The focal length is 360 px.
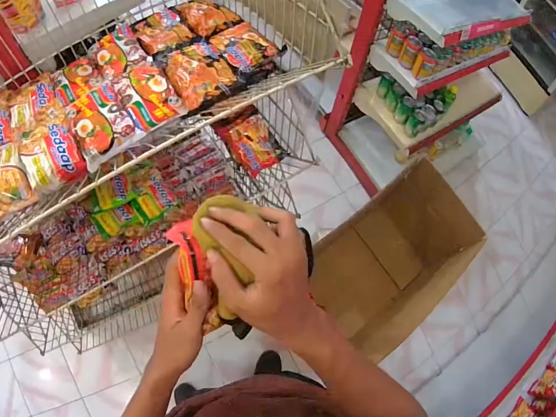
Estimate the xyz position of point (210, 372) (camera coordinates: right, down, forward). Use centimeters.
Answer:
(-23.9, 65.0, 128.4)

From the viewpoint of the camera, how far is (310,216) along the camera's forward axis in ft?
5.53

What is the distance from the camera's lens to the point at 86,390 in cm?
118.8

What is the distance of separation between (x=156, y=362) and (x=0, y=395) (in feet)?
4.89

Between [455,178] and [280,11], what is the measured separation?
176.3cm

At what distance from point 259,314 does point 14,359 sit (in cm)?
152.9

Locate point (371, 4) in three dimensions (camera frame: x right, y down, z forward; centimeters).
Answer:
(35.7, -66.7, 102.9)

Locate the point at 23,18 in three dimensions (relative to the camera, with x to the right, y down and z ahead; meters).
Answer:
(-0.471, -0.396, 0.495)

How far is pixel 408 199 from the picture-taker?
3.226 feet

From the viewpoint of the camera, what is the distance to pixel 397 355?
157.9 cm

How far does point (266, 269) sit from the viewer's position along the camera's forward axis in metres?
0.33

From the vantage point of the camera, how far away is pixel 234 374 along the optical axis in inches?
48.78

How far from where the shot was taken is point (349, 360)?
1.188 feet

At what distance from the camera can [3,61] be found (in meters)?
0.49

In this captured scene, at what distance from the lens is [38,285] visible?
0.90 m

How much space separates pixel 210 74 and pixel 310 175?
113.2cm
